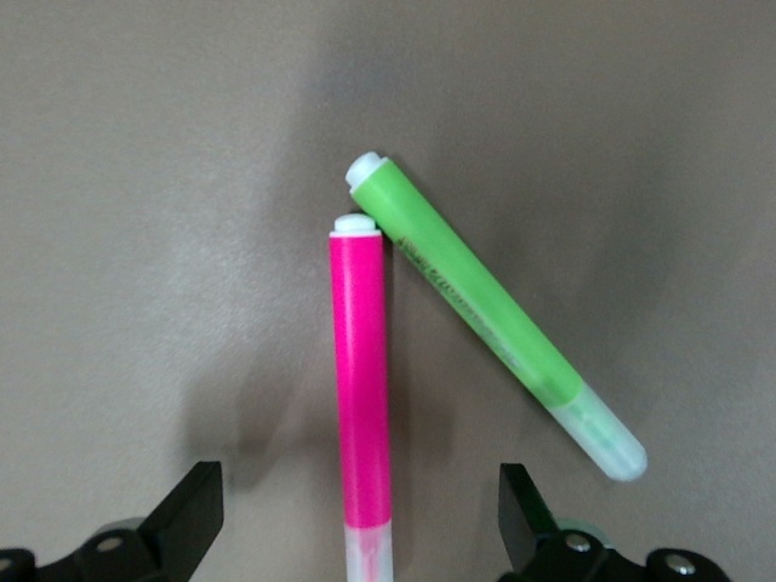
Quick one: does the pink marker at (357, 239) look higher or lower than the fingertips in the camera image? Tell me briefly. The pink marker at (357, 239) is higher in the camera image.
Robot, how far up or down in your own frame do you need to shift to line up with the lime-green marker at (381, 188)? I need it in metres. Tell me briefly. Just 0.095 m up.
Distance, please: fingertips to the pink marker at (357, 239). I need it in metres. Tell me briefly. The fingertips are 0.084 m from the pink marker at (357, 239).
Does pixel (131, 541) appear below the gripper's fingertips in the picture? Yes.
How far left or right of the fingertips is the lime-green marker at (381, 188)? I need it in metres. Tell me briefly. About 0.007 m to the right, I think.
